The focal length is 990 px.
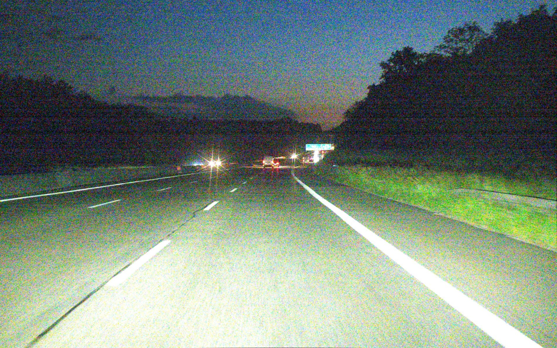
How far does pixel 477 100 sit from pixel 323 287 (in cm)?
3811

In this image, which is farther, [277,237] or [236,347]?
[277,237]

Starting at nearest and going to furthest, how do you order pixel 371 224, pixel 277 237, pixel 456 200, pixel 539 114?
pixel 277 237 < pixel 371 224 < pixel 456 200 < pixel 539 114

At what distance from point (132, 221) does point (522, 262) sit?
11087 millimetres

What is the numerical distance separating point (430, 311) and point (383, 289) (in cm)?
169

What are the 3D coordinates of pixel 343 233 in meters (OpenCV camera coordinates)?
(1.40, 1.31, 20.67)

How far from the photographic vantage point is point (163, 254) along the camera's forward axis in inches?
614

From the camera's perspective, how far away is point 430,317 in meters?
9.74

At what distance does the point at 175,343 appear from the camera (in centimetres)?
825

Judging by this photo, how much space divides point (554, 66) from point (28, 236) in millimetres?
22485

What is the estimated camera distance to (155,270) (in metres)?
13.3

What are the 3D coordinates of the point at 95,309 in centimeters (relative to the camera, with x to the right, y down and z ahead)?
(-179, 137, 986)

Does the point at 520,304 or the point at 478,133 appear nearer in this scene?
the point at 520,304

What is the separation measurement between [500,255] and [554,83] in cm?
2006

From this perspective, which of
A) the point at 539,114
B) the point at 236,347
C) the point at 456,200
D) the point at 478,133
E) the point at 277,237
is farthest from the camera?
the point at 478,133

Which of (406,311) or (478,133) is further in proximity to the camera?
(478,133)

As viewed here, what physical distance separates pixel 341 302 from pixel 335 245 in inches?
281

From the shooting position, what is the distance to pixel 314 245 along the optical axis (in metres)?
17.6

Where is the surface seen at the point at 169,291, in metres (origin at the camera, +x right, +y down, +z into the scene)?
(-1.21, 1.36, 11.23)

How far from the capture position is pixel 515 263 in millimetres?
15152

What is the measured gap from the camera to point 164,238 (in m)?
18.6

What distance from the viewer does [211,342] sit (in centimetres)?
814

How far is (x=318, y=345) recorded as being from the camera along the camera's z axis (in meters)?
8.09
